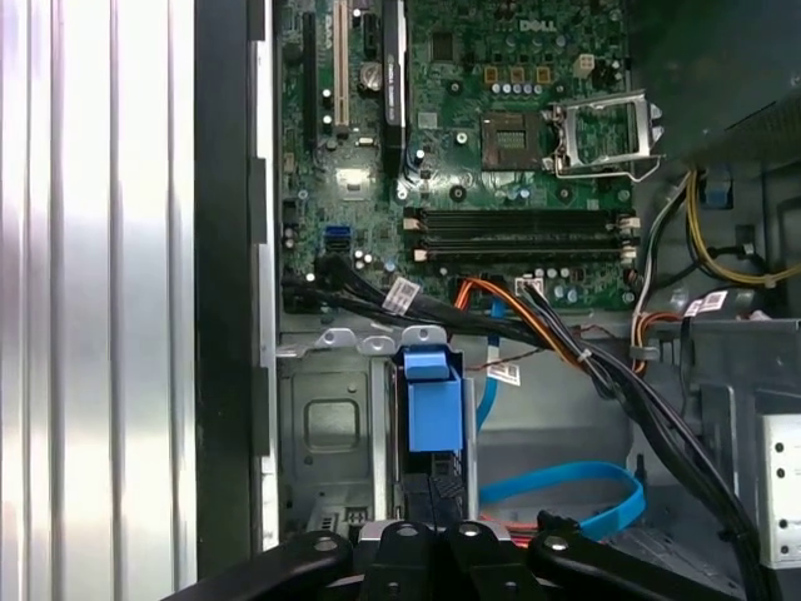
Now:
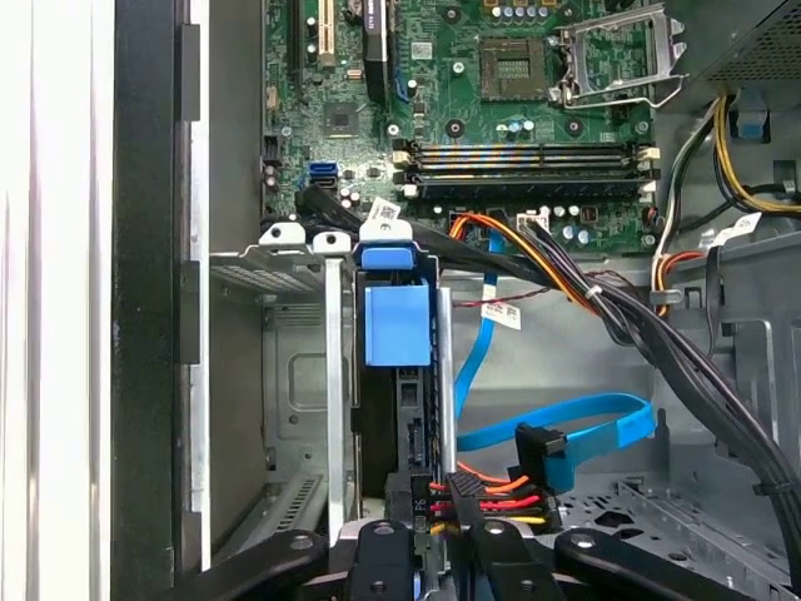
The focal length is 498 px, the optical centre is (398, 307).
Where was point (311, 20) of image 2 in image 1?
[326, 92]
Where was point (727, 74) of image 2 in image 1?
[699, 158]
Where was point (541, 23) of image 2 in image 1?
[535, 98]
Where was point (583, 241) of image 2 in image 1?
[572, 299]
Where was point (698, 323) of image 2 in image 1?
[671, 377]
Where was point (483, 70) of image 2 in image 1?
[484, 140]
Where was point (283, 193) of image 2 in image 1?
[299, 252]
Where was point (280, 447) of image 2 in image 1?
[297, 486]
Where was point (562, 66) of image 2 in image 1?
[554, 139]
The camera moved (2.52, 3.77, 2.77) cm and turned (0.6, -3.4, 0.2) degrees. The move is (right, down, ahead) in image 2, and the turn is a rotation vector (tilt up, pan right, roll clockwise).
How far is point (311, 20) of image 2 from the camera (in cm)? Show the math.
Match in image 1: (326, 92)
Lens distortion: small
Without the rotation = (326, 92) rotated by (-0.6, 3.4, -0.2) degrees = (355, 100)
Shift in y = 100 − 20 = 80 px
Pixels from centre = 100 − 307 = -207 px
Depth = (focal length × move down − pixels from centre × move ahead) ÷ shift = (498 × 3.77 − (-207) × 2.77) ÷ 80 = (1877.46 − (-573.39)) ÷ 80 = 2450.85 ÷ 80 = 30.6 cm
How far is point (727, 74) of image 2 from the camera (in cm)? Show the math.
Match in image 1: (699, 158)
Lens distortion: small
Without the rotation = (699, 158) rotated by (-0.6, 3.4, -0.2) degrees = (739, 157)
Shift in y = 157 − 74 = 83 px
Pixels from centre = 157 − 307 = -150 px
Depth = (focal length × move down − pixels from centre × move ahead) ÷ shift = (498 × 3.77 − (-150) × 2.77) ÷ 83 = (1877.46 − (-415.5)) ÷ 83 = 2292.96 ÷ 83 = 27.6 cm
